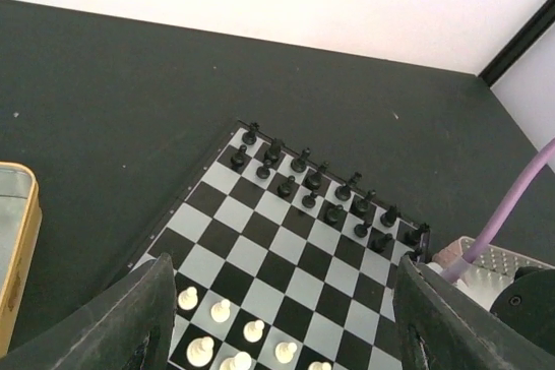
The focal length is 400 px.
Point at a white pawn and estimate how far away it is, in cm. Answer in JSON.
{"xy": [199, 350], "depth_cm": 30.6}
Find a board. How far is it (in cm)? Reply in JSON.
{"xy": [245, 244], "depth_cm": 38.4}
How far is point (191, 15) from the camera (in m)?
0.604
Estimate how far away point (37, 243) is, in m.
0.333
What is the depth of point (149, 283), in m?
0.079
